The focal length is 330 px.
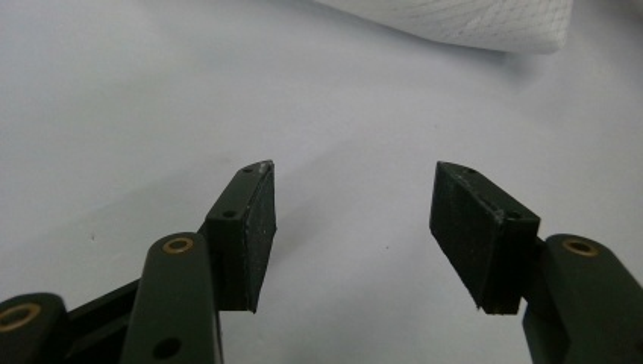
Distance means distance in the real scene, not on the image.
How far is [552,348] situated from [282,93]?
0.14 metres

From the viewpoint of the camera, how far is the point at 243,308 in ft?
0.25

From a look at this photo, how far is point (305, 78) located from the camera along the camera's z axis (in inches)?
6.73

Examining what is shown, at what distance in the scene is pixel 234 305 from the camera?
0.08m

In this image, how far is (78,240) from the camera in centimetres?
12.0

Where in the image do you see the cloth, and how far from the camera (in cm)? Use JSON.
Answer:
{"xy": [469, 18], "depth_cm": 18.4}

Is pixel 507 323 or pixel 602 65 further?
pixel 602 65

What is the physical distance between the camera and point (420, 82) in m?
0.19

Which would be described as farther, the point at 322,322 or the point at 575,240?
the point at 322,322

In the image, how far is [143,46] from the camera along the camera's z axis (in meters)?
0.16

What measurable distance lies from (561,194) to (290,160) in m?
0.15

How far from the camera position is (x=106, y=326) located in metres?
0.06

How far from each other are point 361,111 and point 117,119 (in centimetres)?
11.3

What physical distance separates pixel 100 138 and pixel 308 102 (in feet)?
0.30

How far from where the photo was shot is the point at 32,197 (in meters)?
0.12

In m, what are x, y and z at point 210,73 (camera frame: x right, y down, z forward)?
(-0.054, -0.053, 0.159)

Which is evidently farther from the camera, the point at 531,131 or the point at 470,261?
the point at 531,131

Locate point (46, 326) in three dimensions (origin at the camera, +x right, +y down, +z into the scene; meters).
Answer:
(-0.044, 0.023, 0.052)
